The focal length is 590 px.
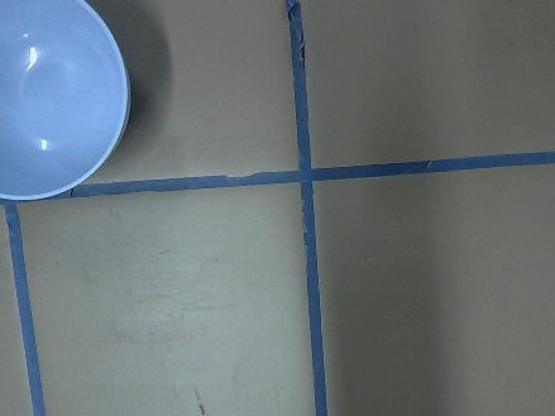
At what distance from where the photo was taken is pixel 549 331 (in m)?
0.486

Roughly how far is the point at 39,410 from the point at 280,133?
31.3 centimetres

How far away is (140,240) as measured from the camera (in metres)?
0.490

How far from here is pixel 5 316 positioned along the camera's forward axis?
0.499 meters

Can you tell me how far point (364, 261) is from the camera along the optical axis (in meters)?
0.486

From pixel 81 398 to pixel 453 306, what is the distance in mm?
327

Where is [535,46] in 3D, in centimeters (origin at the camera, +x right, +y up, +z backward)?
(20.6, 13.0, -46.6)

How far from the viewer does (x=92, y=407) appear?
1.656ft

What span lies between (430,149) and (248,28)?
0.174 meters

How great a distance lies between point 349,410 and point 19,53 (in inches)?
15.38

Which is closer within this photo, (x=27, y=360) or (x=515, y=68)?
(x=515, y=68)

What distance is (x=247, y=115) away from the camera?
47.8 cm

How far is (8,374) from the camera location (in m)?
0.504

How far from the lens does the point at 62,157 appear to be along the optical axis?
1.540ft

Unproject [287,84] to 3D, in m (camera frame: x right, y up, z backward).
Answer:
(0.008, 0.099, -0.475)

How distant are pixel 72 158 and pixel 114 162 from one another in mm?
33

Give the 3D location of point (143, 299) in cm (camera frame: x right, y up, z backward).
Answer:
(-11.2, -7.6, -49.5)

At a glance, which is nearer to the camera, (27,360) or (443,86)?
(443,86)

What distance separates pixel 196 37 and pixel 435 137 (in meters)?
0.206

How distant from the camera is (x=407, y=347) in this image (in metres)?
0.492
